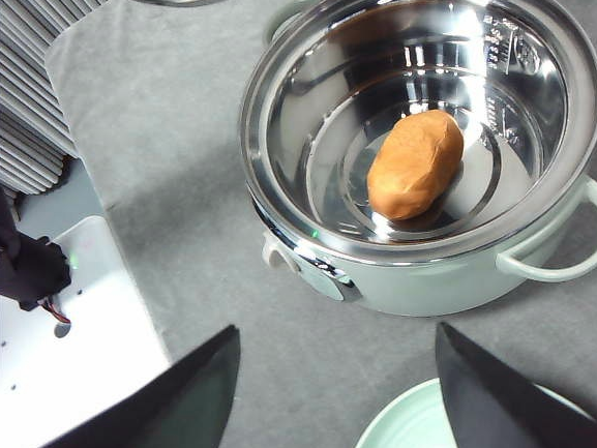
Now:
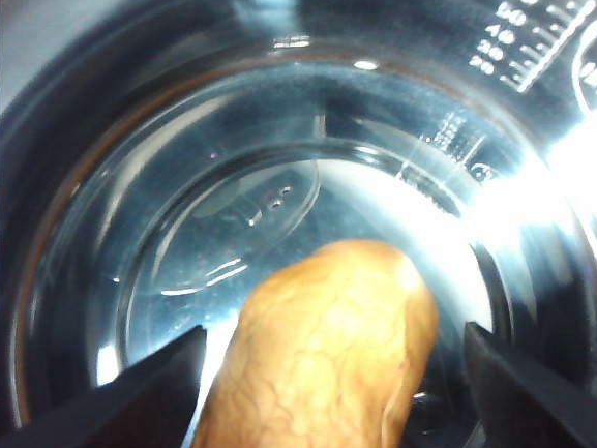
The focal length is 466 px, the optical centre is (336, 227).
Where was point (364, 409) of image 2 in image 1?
[432, 140]
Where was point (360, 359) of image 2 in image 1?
[432, 129]
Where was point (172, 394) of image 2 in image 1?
on the gripper
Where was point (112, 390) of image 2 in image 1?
on the gripper
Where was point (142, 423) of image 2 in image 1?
on the gripper
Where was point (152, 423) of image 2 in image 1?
on the gripper
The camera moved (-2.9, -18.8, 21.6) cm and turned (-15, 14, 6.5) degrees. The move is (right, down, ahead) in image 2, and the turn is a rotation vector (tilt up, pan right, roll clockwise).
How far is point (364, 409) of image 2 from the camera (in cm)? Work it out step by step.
Match in image 1: (432, 140)
Lens distortion: small
With the camera's turn undone = (432, 140) rotated by (15, -14, -6.5) degrees = (301, 2)
Parallax in y = 2 − 409 = -407 px
Pixels from centre = 2 − 227 = -225 px
Depth = (focal length × move down − pixels from centre × move ahead) / parallax = (466 × (-18.8) − (-225) × 21.6) / (-407) = (-8760.8 − (-4860)) / (-407) = -3900.8 / (-407) = 9.6 cm
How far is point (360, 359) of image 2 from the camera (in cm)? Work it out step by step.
Match in image 1: (432, 129)
Lens distortion: small
With the camera's turn undone = (432, 129) rotated by (15, -14, -6.5) degrees = (300, -11)
Parallax in y = -11 − 359 = -370 px
Pixels from centre = -11 − 227 = -238 px
Depth = (focal length × move down − pixels from centre × move ahead) / parallax = (466 × (-18.8) − (-238) × 21.6) / (-370) = (-8760.8 − (-5140.8)) / (-370) = -3620 / (-370) = 9.8 cm
